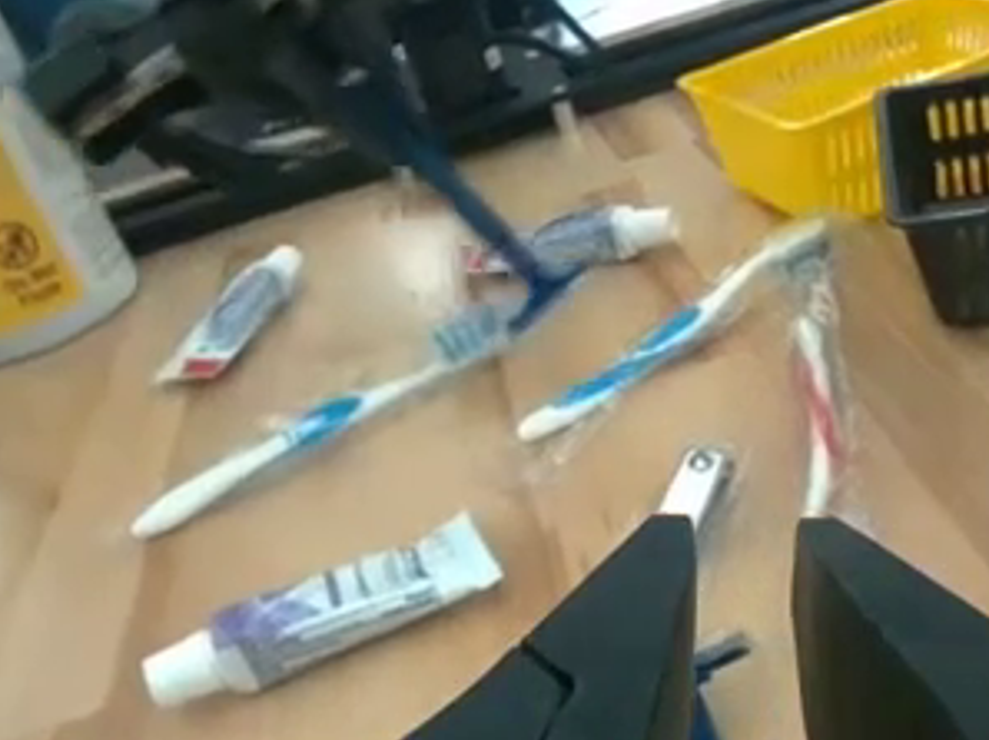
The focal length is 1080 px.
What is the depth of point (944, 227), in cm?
34.8
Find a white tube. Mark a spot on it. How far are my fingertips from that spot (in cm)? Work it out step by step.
Where the fingertips would meet: pixel (762, 555), depth ≈ 10.9 cm
White tube: pixel (303, 625), depth ≈ 30.1 cm
Forward = object depth - fingertip depth = 30.1 - 10.9 = 19.2 cm
Right of the fingertips ≈ -11.0 cm
Down from the fingertips ≈ 5.2 cm
Straight-line distance = sqrt(forward^2 + right^2 + down^2) = sqrt(19.2^2 + (-11.0)^2 + 5.2^2) = 22.7 cm
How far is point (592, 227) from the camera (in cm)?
48.9
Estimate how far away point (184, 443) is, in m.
0.444
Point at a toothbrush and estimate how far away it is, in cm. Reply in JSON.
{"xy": [685, 330], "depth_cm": 41.0}
